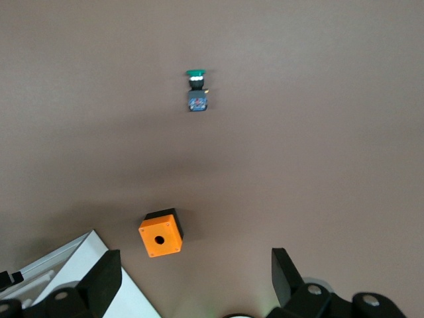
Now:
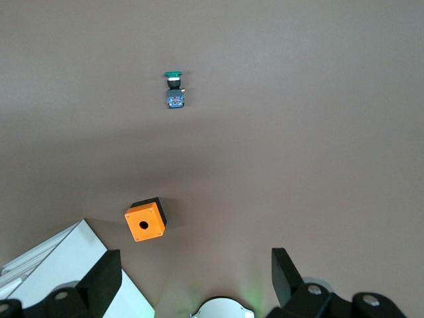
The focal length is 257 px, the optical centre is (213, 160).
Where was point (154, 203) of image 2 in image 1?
[171, 216]
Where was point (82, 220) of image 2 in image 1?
[92, 231]
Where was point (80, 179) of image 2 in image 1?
[90, 186]
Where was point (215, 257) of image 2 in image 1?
[235, 273]
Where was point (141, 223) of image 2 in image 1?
[156, 238]
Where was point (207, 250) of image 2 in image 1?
[227, 266]
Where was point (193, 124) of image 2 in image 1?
[216, 129]
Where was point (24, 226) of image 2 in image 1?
[30, 235]
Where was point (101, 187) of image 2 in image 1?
[112, 196]
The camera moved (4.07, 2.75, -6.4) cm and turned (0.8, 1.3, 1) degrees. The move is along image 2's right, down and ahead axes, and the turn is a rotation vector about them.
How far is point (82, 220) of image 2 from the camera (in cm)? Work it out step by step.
Same point in image 1: (92, 231)
Lens distortion: small
Corrected for the turn = (92, 231) rotated by (-0.8, -1.3, -1) degrees = (86, 238)
Shift in y = 238 − 220 = 18 px
Pixels from centre = 238 − 160 = 78 px
Depth = (focal length × move down − pixels from centre × move ahead) / shift = (257 × 2.75 − 78 × (-6.4)) / 18 = (706.75 − (-499.2)) / 18 = 1205.95 / 18 = 67.0 cm
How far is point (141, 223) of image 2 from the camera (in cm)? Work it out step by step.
Same point in image 1: (156, 238)
Lens distortion: small
Corrected for the turn = (156, 238) rotated by (-0.8, -1.3, -1) degrees = (151, 243)
Shift in y = 243 − 223 = 20 px
Pixels from centre = 243 − 160 = 83 px
Depth = (focal length × move down − pixels from centre × move ahead) / shift = (257 × 2.75 − 83 × (-6.4)) / 20 = (706.75 − (-531.2)) / 20 = 1237.95 / 20 = 61.9 cm
